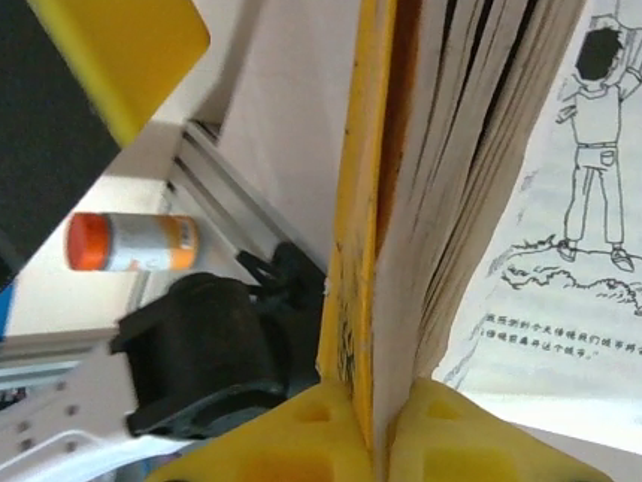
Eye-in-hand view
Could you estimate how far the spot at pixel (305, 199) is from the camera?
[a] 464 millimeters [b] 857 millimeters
a
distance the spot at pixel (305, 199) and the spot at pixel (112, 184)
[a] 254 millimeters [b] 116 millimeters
a
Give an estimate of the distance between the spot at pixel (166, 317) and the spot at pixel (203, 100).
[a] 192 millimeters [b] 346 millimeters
b
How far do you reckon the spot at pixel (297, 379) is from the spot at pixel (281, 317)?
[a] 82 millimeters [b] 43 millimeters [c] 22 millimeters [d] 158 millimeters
b
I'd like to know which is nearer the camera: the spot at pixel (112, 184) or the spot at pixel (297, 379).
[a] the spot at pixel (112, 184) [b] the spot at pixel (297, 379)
b
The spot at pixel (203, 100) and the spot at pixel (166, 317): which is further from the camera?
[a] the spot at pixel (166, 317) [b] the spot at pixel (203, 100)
b
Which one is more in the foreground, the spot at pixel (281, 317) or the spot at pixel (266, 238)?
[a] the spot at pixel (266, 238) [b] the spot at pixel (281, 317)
b
